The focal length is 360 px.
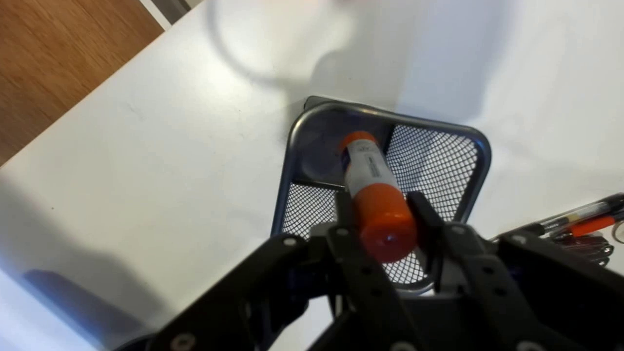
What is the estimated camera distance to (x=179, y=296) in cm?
32.1

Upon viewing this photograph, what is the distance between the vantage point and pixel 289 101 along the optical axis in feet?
0.86

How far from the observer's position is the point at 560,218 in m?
0.32

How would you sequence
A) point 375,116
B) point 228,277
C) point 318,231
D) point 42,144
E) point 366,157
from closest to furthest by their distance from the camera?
point 228,277 → point 318,231 → point 366,157 → point 375,116 → point 42,144

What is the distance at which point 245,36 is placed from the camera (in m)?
0.24

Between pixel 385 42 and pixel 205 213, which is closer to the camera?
pixel 385 42

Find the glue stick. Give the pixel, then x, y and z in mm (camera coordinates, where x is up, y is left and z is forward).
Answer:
(375, 195), at (-8, -27, 159)

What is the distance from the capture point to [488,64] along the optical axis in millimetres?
264

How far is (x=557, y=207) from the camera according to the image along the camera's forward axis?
1.049 ft

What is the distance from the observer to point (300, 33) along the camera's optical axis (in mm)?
243

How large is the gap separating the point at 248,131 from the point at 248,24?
0.243ft

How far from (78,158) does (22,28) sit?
0.88m

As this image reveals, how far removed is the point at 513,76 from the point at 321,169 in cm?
16.1

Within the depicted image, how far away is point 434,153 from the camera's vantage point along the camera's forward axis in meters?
0.28

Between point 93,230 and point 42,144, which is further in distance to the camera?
point 93,230

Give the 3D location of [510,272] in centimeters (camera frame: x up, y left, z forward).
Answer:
(-3.1, -6.3, 11.5)

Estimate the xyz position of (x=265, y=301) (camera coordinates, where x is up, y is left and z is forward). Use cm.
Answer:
(-3.5, 1.4, 10.1)

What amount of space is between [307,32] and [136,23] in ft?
2.71
